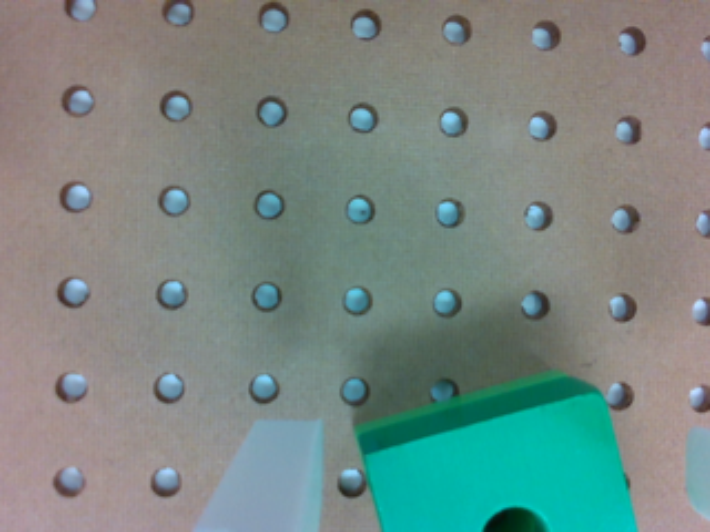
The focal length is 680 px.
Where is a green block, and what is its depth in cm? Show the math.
Pixel: (513, 457)
Endpoints: (378, 505), (615, 445)
Apparent size = √((615 − 378)² + (505 − 445)²) = 244 px
True size ≈ 5.8 cm
Distance from the camera = focal length × true size / apparent size = 680 × 5.8 / 244 = 16.2 cm
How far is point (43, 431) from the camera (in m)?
0.18
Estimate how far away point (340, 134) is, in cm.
18.8
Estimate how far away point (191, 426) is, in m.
0.19
